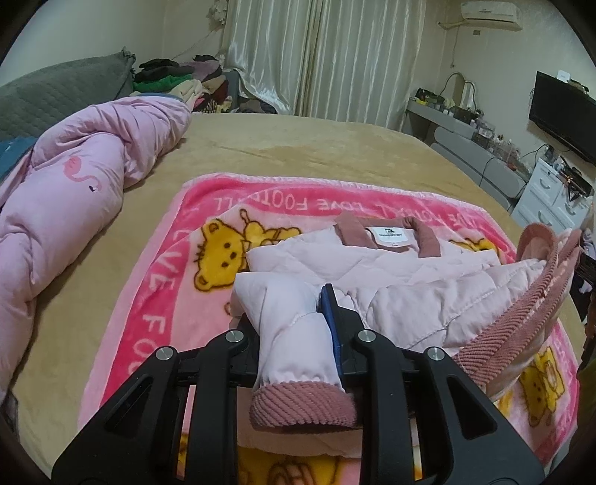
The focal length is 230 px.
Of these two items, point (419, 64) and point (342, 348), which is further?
point (419, 64)

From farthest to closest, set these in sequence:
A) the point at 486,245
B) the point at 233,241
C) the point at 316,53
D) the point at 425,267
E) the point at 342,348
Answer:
the point at 316,53
the point at 486,245
the point at 233,241
the point at 425,267
the point at 342,348

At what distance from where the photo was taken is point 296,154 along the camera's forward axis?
2.684 feet

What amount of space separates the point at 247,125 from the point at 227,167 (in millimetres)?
537

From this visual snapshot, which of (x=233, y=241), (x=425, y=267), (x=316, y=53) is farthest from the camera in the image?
(x=316, y=53)

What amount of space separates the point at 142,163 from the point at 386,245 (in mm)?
681

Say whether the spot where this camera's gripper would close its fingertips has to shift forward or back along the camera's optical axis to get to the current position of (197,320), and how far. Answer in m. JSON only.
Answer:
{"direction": "forward", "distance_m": 0.176}

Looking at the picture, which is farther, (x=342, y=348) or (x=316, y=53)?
(x=316, y=53)

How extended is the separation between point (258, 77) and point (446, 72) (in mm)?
2317

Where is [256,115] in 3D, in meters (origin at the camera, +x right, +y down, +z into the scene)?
(-0.258, -0.767, 1.275)

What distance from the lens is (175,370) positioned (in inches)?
2.44

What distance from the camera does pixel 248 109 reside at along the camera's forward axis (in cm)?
189.5

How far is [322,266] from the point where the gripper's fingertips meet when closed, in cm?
18.5

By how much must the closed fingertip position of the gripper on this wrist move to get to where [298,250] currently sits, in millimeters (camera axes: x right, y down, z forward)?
(1, -18, 198)

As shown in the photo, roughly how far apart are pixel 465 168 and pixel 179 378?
2217 mm

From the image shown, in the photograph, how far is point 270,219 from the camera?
1.595ft

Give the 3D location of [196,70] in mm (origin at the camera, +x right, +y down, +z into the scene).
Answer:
(-839, -1391, 1388)

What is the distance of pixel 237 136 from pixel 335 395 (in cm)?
105.0

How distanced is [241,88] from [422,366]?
8.314 ft

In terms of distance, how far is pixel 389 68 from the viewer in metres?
1.936

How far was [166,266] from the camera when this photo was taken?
0.350 meters

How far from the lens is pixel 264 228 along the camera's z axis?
0.464 meters

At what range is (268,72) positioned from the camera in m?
1.901

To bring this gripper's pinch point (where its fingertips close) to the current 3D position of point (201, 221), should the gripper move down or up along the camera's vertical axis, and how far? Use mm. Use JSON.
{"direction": "up", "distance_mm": 71}

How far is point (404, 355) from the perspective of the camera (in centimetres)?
7.3

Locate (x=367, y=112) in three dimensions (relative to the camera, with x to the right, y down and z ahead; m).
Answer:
(0.824, -1.480, 2.326)

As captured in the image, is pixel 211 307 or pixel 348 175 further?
pixel 348 175
